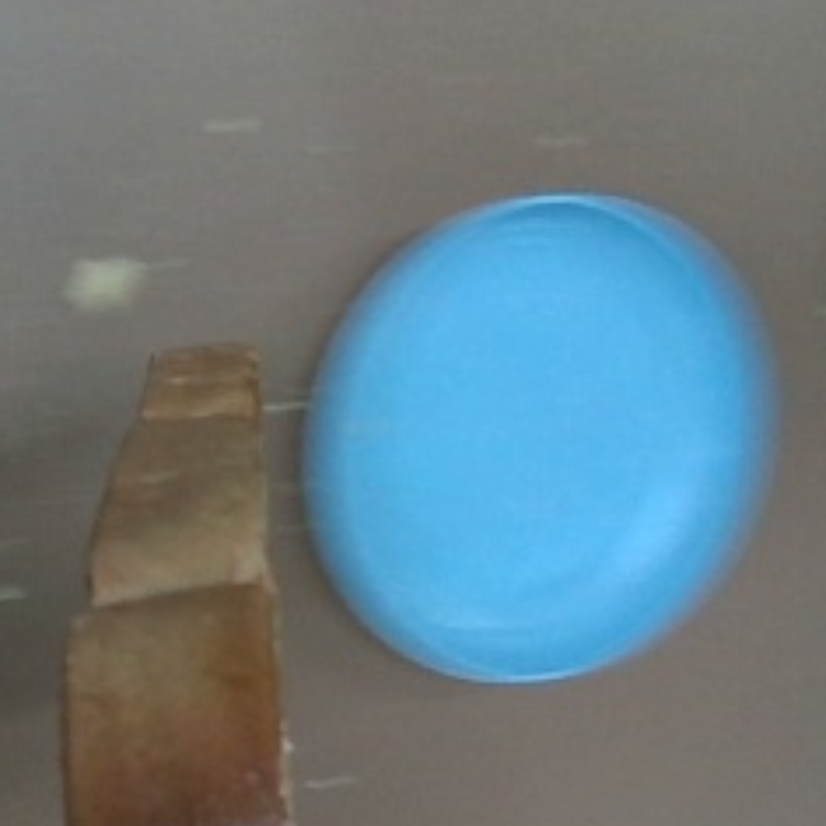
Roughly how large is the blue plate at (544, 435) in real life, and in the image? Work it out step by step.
Physical size ≈ 20.0 cm
Edge pixels: (539, 197), (539, 680)
Size in the image = 680 - 197 = 483 px
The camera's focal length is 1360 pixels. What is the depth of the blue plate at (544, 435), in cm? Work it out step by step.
Distance = focal length · physical size / size in the image = 1360 · 20.0 / 483 = 56.3 cm
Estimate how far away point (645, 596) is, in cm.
59.1
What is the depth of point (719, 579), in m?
0.621
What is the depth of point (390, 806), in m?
0.584
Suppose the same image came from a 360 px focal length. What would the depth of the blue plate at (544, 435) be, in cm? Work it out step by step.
Distance = focal length · physical size / size in the image = 360 · 20.0 / 483 = 14.9 cm
